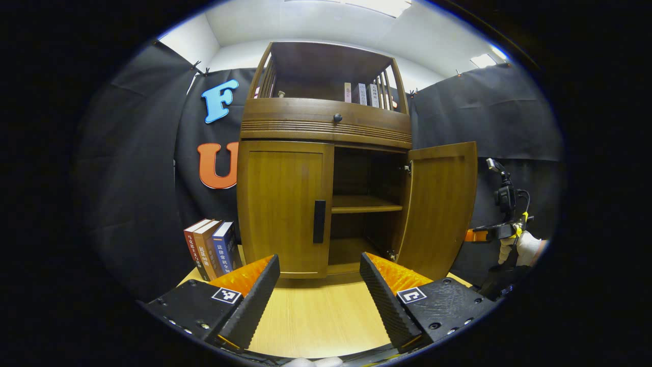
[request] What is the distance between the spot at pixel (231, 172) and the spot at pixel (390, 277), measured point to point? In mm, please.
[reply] About 957mm
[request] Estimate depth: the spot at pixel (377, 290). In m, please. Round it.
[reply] About 0.09m
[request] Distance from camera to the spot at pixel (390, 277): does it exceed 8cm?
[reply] Yes
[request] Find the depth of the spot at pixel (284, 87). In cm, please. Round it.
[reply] About 78cm
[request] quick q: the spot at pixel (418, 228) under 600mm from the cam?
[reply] Yes
